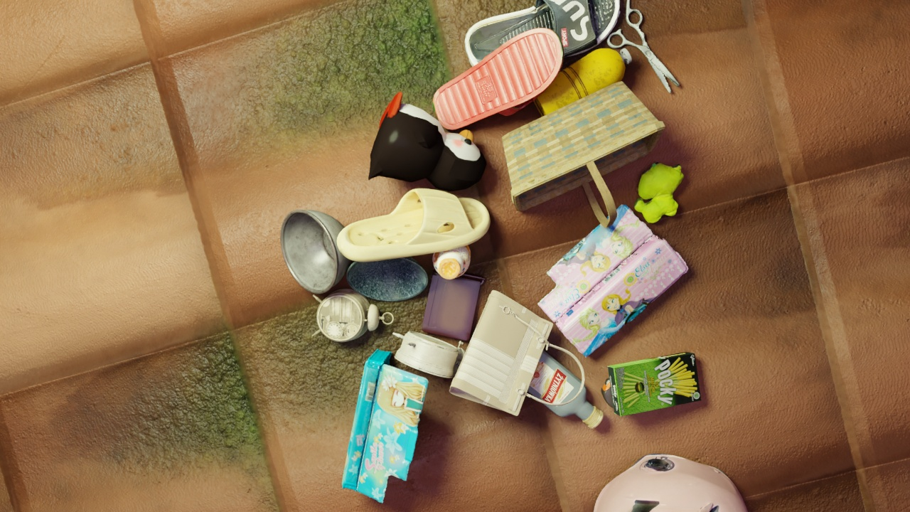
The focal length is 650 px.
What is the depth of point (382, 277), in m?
1.081
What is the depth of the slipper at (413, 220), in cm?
104.6
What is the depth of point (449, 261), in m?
1.050
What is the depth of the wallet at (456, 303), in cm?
113.7
